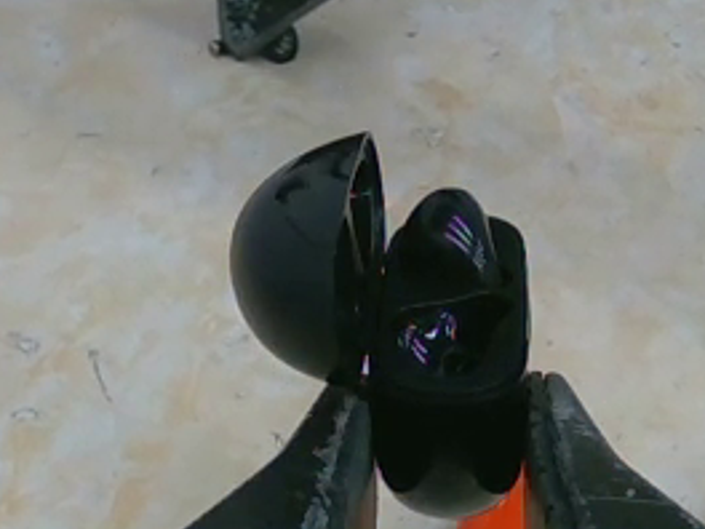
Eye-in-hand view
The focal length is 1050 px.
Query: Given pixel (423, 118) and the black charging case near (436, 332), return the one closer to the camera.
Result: The black charging case near (436, 332).
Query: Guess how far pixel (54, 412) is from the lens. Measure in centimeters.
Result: Approximately 28.9 centimeters.
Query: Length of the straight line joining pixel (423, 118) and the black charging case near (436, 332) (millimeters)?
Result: Approximately 255 millimeters.
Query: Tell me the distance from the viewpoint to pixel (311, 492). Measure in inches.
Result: Approximately 3.9 inches.
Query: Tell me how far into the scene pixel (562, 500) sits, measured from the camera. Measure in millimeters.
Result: Approximately 100 millimeters.
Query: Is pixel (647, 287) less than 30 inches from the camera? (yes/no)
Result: Yes.
